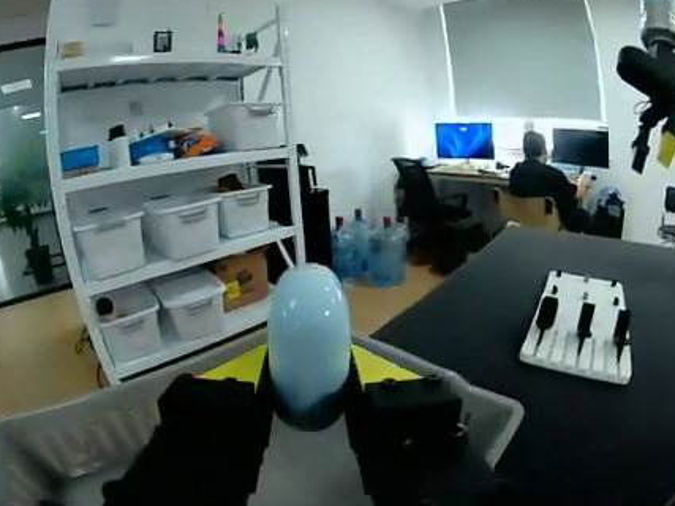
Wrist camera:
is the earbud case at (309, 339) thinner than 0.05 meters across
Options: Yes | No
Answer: Yes
